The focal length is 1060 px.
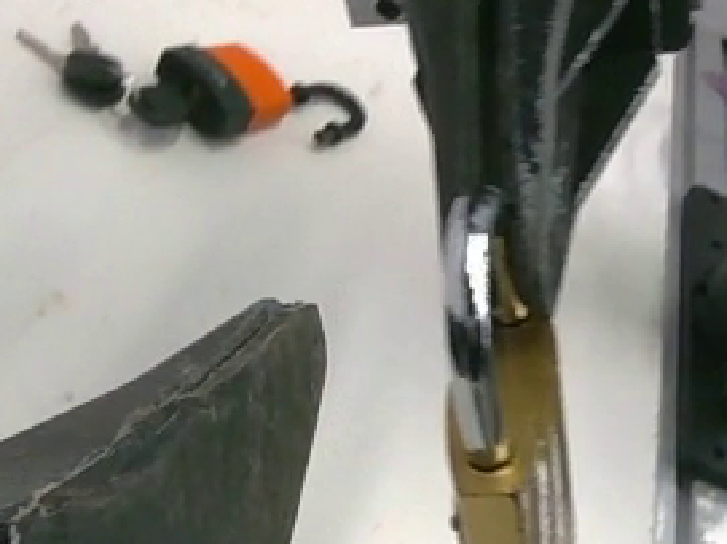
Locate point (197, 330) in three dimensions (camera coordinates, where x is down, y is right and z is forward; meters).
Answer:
(0.021, -0.058, 0.397)

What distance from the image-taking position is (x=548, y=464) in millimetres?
167

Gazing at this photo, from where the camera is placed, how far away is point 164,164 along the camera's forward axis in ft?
1.47

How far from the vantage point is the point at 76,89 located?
451 millimetres

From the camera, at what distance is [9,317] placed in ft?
1.24

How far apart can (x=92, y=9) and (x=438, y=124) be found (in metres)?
0.37

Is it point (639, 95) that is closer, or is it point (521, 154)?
point (521, 154)

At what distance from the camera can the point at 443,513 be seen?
37.8cm

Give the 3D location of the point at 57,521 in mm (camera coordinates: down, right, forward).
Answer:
(18, -21, 81)

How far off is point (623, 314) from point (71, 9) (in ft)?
0.94

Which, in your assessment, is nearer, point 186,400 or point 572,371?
point 186,400

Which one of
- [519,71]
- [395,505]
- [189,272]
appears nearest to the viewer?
[519,71]

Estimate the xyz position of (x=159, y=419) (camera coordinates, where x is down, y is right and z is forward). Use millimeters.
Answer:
(14, -18, 104)

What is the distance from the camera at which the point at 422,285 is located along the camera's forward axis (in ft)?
1.47

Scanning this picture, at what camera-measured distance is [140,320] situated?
39.2cm

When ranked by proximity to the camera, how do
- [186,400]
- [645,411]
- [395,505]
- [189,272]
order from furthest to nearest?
[645,411] → [189,272] → [395,505] → [186,400]

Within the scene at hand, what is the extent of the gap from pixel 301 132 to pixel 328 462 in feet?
0.57

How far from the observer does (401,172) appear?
0.49 meters

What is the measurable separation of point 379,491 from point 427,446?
0.094 ft

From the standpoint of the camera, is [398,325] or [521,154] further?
[398,325]

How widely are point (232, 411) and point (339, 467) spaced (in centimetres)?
26.5

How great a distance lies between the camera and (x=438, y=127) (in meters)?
0.17

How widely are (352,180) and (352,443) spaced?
13.8 cm
